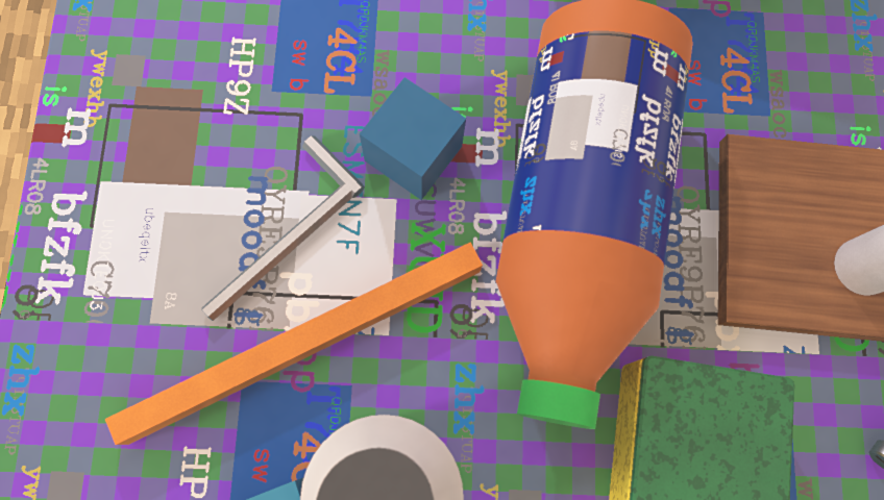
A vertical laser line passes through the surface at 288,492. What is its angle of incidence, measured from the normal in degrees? 0°
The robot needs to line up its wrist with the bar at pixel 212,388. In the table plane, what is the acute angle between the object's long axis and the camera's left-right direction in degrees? 27°
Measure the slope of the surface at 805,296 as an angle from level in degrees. 0°
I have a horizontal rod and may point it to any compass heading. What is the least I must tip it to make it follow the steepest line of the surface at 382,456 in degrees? 0°
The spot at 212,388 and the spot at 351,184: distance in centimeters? 10.4 cm
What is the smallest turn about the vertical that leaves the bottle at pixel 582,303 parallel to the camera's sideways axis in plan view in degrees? 79°
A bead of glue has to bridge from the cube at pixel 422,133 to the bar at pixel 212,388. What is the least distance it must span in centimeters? 3.0 cm
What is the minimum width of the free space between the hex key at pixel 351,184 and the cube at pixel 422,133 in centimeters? 0.9 cm
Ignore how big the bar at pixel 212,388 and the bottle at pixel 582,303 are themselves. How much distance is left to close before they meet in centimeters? 0.9 cm
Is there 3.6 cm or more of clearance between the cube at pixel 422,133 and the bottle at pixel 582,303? nope
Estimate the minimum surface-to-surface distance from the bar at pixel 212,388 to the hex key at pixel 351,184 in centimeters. 2.0 cm
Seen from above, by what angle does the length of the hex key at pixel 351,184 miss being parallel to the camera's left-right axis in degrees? 44°
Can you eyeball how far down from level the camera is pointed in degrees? 76°
